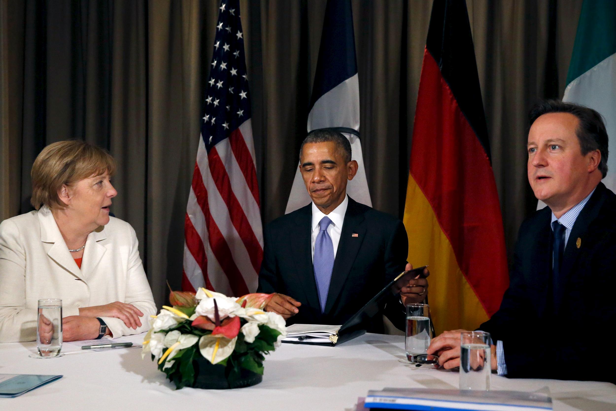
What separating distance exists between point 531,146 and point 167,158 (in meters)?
2.68

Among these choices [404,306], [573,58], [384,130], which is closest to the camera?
[404,306]

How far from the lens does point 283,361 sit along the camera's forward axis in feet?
5.86

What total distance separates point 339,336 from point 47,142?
294cm

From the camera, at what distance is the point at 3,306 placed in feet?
7.46

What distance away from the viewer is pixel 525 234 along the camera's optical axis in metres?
2.19

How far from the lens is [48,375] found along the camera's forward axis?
1.59 m

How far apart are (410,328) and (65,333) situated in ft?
4.15

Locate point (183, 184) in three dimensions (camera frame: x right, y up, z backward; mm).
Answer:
(-899, 149, -4043)

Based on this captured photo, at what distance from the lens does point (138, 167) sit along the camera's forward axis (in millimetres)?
4078

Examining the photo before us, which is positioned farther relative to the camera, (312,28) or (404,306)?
(312,28)

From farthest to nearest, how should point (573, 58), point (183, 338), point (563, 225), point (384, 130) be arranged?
1. point (384, 130)
2. point (573, 58)
3. point (563, 225)
4. point (183, 338)

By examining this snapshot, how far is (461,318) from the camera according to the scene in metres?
3.27

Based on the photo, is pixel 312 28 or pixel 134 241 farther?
pixel 312 28

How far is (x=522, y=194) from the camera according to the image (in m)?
3.62

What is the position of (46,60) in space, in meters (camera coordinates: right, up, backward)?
(-1.88, 1.04, -4.01)

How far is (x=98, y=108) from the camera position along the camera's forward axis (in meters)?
4.10

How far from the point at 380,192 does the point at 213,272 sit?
4.05 ft

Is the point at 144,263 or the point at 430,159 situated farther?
the point at 144,263

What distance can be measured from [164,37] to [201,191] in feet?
4.09

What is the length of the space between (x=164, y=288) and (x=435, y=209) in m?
2.04

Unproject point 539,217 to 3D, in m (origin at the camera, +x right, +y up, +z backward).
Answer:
(0.91, -0.05, -2.19)

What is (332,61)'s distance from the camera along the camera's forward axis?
3498mm
